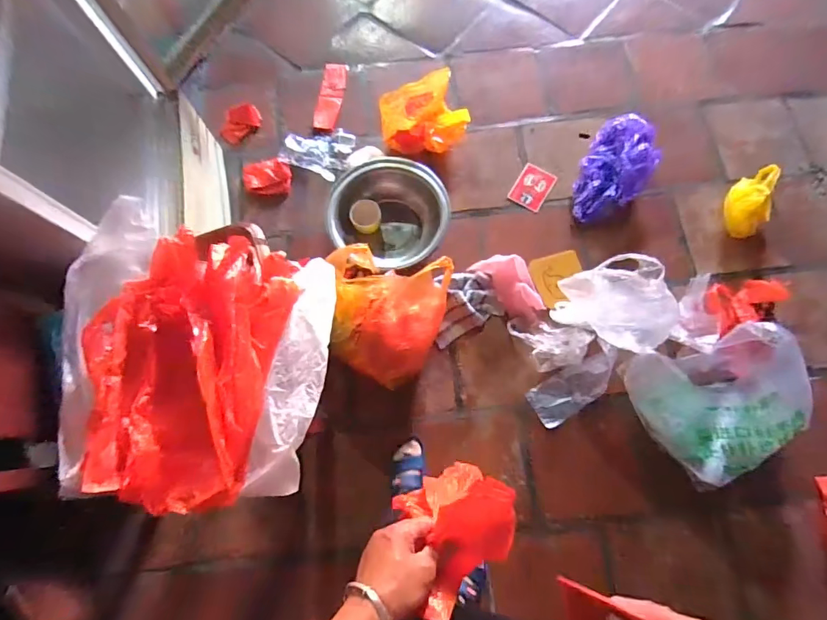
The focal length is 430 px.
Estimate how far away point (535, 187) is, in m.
1.39
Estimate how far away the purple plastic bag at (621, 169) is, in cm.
131.9
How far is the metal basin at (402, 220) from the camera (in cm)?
131.1
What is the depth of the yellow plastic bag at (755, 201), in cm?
125.5
